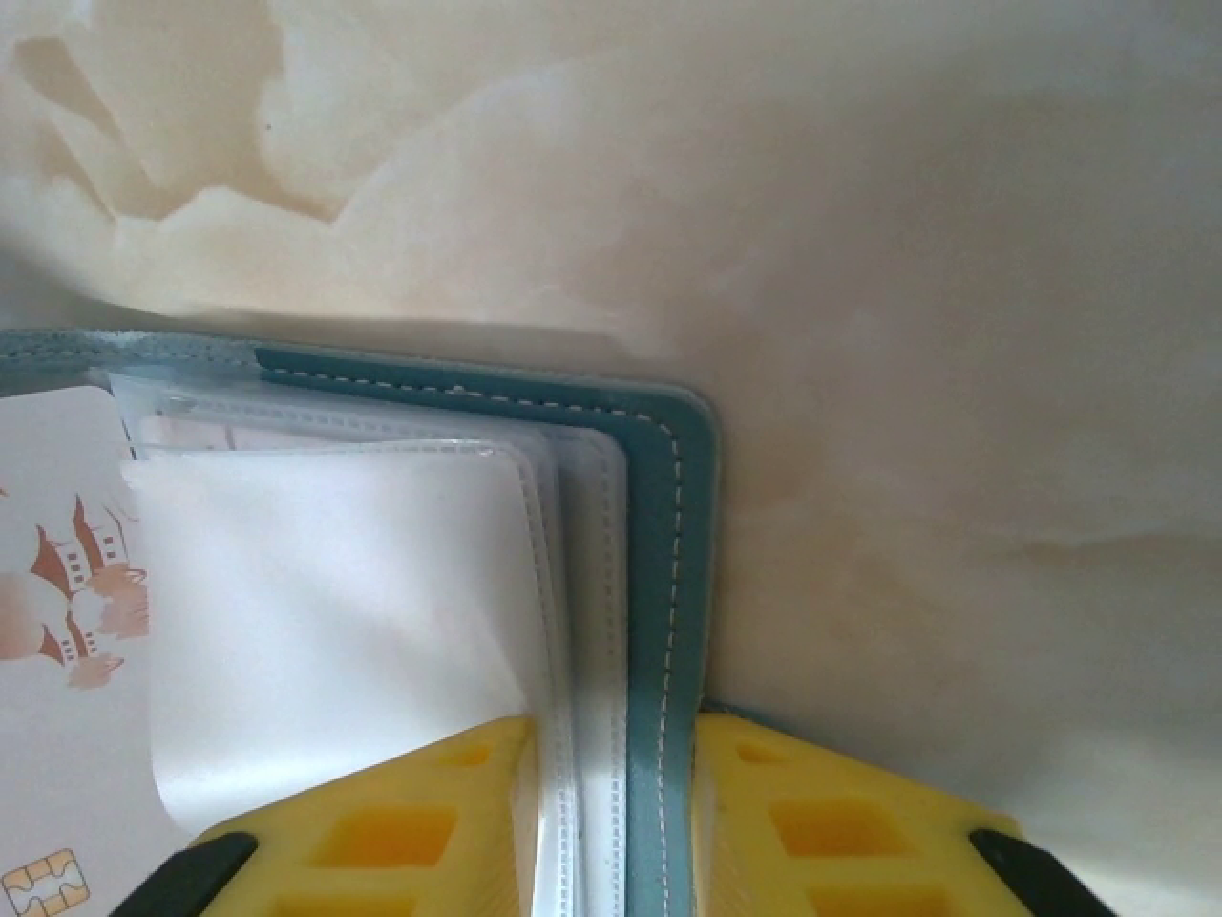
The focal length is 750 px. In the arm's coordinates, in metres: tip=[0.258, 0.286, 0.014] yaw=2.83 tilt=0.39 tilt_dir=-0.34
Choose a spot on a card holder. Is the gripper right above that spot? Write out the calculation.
Card holder: at (673, 574)
Where the gripper would land: (616, 750)
Offset right in the image ≈ 0.006 m
Offset up in the image ≈ 0.027 m
Image right, in the arm's axes = (cos(yaw), sin(yaw)) = (cos(2.83), sin(2.83)) = (-0.952, 0.307)
Image up, in the arm's axes = (-sin(yaw), cos(yaw)) = (-0.307, -0.952)
Move = offset right × image right + offset up × image up = 0.006 × (-0.952, 0.307) + 0.027 × (-0.307, -0.952) = (-0.014, -0.024) m
Goal = tip + move = (0.258, 0.286) + (-0.014, -0.024) = (0.244, 0.262) m
Distance to move = √((-0.014)² + (-0.024)²) = 0.028 m
Lined up (within 0.02 m)? 0.028 ≥ 0.02, so no
